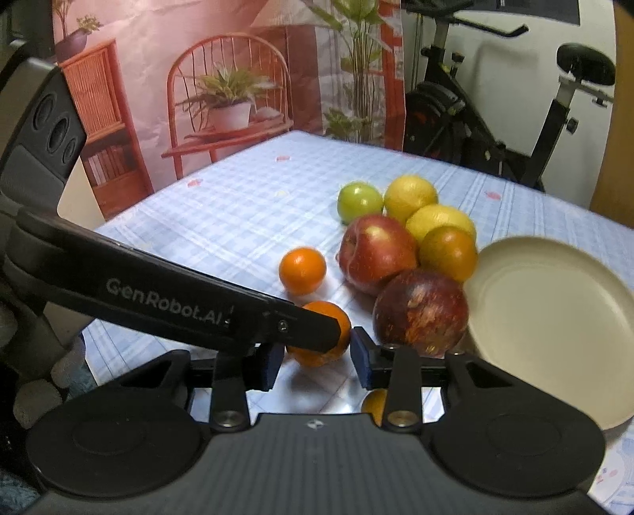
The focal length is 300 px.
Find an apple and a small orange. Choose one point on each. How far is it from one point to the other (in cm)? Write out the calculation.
Apple: pixel (377, 249), depth ~ 19.6 cm
Small orange: pixel (302, 267), depth ~ 21.6 cm
Offset in the image plane ~ 5.2 cm
Depth offset = 21.6 - 19.6 = 2.0 cm
Distance = sqrt(offset in the image plane**2 + depth offset**2) = sqrt(5.2**2 + 2.0**2) = 5.6 cm
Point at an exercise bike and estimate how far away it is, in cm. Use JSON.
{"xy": [445, 127], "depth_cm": 105.7}
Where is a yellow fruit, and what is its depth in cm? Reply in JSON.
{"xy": [408, 193], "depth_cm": 26.6}
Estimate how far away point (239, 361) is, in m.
0.09
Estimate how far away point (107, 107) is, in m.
0.65
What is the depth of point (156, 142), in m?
0.81
